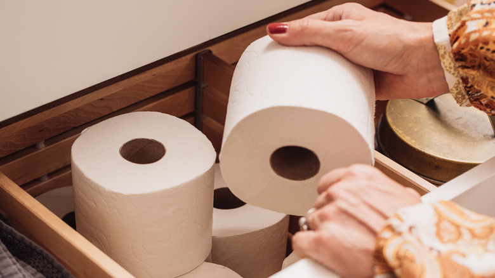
I need to know if the white cuff seen at (445, 42) is closer than 30 cm to the camera.
Answer: no
Please report the distance between the lens and the toilet paper roll seen at (294, 122).
Answer: Depth: 61.0 cm.
farther from camera: pixel (459, 160) or pixel (368, 33)?
Answer: Pixel (459, 160) is the farther one.
Depth estimate for pixel (87, 158), please.
Answer: The camera is 70.2 cm from pixel (87, 158).
How far does pixel (13, 26) lie from the point of view of this shot?
Answer: I'd say 64.8 cm.
